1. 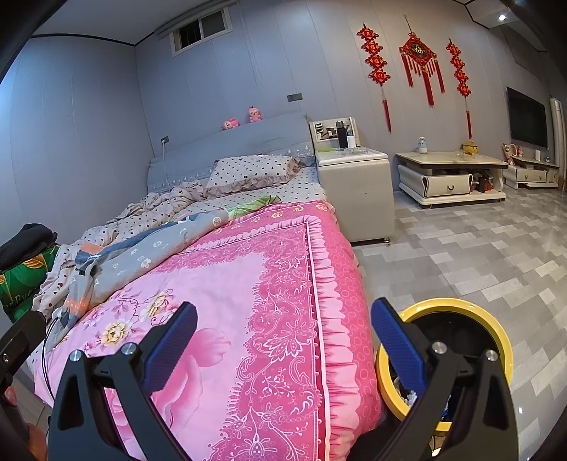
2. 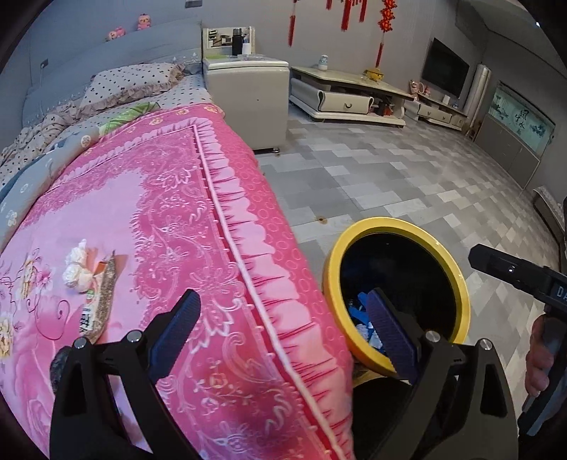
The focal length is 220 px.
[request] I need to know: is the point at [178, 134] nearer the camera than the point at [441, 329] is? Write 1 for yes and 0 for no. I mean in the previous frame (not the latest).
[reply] 0
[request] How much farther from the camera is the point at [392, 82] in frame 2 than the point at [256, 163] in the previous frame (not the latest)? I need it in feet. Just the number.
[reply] 1.9
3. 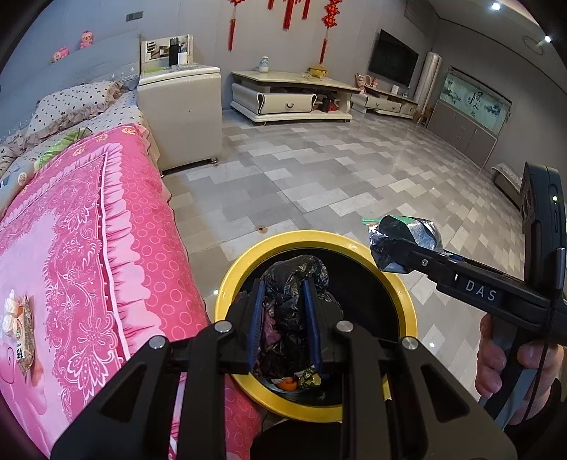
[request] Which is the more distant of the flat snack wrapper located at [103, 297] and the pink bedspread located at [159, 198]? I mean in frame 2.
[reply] pink bedspread
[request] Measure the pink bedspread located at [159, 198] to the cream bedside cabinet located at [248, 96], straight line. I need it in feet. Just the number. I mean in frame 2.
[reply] 3.2
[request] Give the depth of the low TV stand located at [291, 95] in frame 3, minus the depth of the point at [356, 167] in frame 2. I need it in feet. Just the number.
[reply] 1.2
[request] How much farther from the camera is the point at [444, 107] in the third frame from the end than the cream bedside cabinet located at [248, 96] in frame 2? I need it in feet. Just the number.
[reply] 2.3
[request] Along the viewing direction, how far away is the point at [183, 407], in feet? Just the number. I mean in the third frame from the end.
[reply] 0.7
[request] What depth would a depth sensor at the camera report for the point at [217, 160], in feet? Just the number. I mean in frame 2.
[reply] 1.2
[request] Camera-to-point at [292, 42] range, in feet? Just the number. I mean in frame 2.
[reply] 5.4
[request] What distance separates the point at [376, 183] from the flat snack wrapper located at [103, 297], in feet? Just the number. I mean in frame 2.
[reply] 4.5
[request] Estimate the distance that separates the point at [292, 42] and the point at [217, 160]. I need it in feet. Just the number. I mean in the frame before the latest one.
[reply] 7.4
